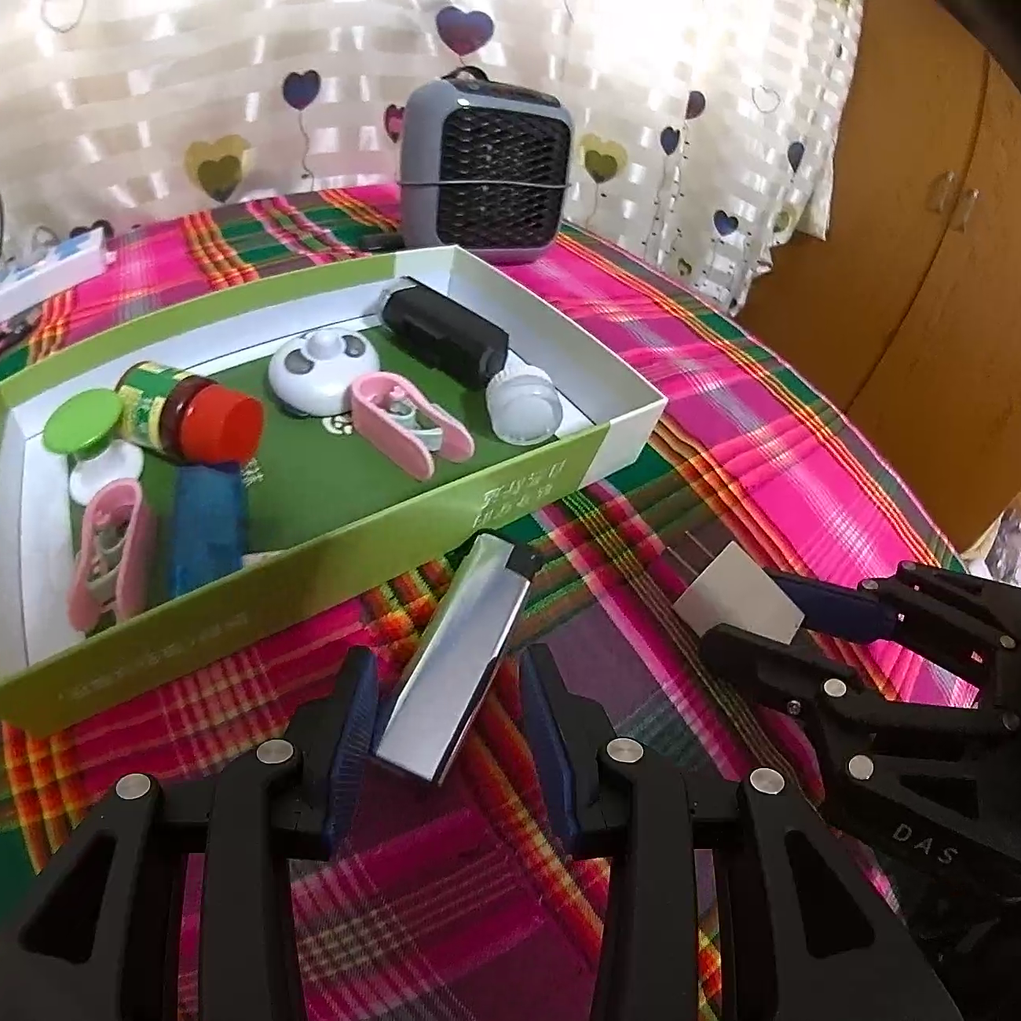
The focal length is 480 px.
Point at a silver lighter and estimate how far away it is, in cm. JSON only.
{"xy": [459, 656], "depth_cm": 12.4}
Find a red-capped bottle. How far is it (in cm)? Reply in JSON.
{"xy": [187, 409], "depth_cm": 13.7}
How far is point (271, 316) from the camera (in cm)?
19.8
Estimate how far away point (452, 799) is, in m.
0.109
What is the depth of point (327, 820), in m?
0.066
